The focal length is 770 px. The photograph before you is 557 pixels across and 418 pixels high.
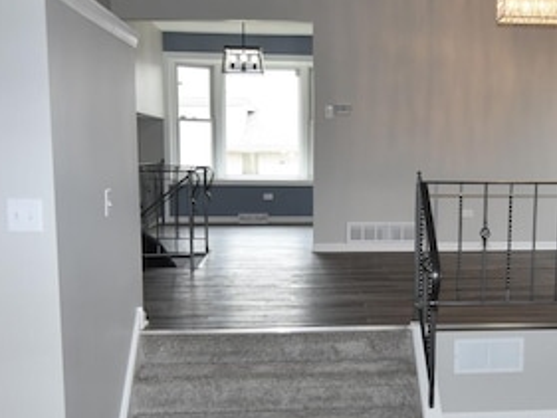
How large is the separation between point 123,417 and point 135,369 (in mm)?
378

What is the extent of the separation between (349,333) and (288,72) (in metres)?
7.50

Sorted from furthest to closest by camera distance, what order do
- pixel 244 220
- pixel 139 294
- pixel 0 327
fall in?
pixel 244 220, pixel 139 294, pixel 0 327

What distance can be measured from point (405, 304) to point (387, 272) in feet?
4.25

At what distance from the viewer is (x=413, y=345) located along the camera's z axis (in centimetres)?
431

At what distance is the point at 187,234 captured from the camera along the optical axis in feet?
33.1

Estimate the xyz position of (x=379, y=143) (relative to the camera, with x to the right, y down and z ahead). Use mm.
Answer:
(1014, -647, 7611)

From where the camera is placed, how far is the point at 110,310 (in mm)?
3793

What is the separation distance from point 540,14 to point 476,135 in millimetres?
2176

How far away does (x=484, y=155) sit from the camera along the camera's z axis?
7.55 meters

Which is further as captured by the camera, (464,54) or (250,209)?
(250,209)

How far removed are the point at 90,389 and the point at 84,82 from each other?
4.34ft

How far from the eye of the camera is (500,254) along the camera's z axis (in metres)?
7.40

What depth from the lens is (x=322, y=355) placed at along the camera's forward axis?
4.39m

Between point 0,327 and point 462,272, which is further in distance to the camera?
point 462,272

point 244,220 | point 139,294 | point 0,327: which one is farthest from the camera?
point 244,220

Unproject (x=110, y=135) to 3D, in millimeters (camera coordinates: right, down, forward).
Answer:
(-786, -342, 3784)

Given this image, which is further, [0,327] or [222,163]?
[222,163]

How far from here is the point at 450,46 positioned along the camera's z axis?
7.50 metres

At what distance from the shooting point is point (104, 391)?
12.1 feet

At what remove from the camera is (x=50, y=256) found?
3003mm

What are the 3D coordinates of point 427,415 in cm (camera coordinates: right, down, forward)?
(77, 107, 388)

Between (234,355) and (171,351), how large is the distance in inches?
14.0
